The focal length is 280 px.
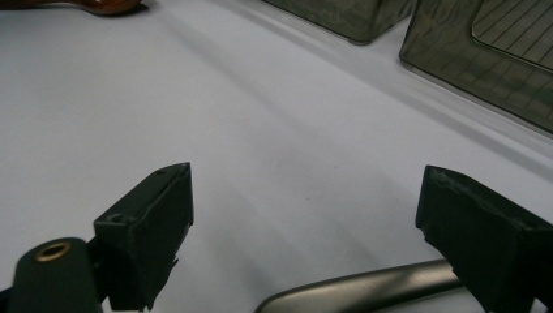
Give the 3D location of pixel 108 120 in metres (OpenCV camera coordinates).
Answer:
(-0.104, -0.022, 0.175)

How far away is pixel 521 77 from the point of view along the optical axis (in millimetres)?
146

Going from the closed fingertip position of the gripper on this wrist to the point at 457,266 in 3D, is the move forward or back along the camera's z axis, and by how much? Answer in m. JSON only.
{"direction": "back", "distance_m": 0.036}

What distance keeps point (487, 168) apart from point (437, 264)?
0.210 ft

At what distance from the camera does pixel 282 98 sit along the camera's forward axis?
17.9 cm

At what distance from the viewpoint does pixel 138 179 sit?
0.15m

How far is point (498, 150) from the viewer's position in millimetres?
148

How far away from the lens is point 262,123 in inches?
6.57

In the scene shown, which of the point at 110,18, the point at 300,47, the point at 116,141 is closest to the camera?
the point at 116,141

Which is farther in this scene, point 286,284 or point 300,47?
point 300,47

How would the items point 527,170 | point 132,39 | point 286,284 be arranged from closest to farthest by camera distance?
point 286,284 → point 527,170 → point 132,39

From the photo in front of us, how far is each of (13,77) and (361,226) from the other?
0.26 m

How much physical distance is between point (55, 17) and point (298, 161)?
0.28 m

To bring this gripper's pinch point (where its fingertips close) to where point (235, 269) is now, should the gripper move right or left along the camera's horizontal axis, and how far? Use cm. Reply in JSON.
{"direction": "left", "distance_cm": 2.6}

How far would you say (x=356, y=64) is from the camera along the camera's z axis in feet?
0.65

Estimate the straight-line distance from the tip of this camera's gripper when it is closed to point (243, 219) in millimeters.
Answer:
37

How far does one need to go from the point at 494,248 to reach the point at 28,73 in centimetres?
29.0

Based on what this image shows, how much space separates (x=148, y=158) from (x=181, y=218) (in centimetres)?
8.9

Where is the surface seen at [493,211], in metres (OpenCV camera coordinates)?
(0.049, 0.013, 0.064)

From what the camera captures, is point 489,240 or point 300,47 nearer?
point 489,240

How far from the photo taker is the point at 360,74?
0.19 metres

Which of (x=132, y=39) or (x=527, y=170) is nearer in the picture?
(x=527, y=170)

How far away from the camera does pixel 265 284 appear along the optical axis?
0.368 feet

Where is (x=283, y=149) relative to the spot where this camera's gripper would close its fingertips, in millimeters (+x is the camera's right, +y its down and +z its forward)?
(-5, -10, 42)

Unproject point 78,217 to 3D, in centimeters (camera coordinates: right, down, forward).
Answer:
(-9.4, 2.9, 13.5)

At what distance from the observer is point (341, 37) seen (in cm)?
21.9

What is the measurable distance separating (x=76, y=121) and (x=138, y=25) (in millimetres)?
119
